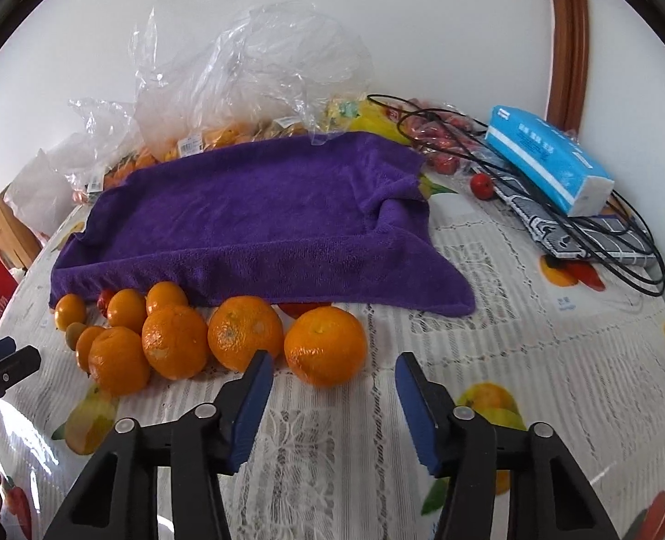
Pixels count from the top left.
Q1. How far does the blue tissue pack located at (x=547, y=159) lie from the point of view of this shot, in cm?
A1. 21.3

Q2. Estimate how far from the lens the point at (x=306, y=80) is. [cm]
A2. 28.5

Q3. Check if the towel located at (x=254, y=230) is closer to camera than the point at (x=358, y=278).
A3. no

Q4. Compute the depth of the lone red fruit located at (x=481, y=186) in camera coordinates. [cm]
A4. 25.0

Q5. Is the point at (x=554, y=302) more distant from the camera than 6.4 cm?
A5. yes

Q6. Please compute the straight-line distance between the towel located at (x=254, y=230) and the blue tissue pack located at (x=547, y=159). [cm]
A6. 30.0

